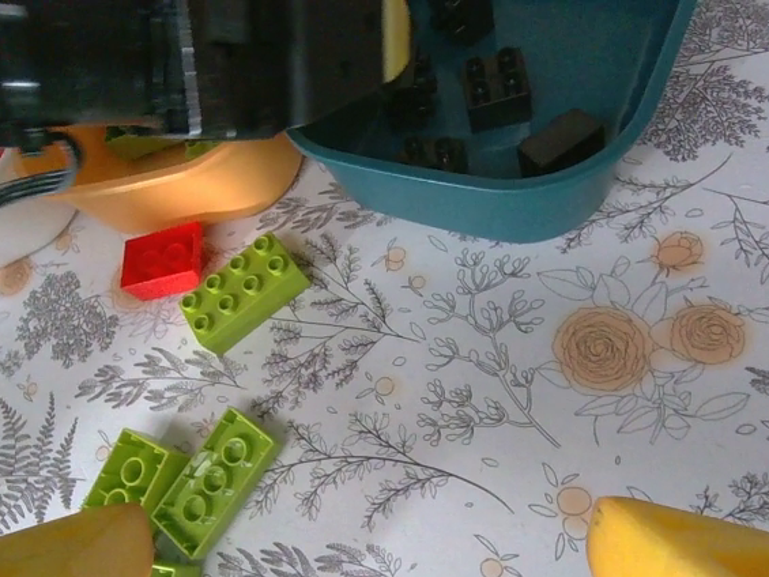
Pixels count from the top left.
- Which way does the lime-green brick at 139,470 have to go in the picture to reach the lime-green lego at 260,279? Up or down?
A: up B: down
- A
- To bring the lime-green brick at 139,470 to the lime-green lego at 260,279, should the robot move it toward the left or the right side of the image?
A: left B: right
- B
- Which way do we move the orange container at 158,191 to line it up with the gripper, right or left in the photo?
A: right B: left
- A
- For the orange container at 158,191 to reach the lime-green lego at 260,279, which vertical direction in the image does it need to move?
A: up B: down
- B
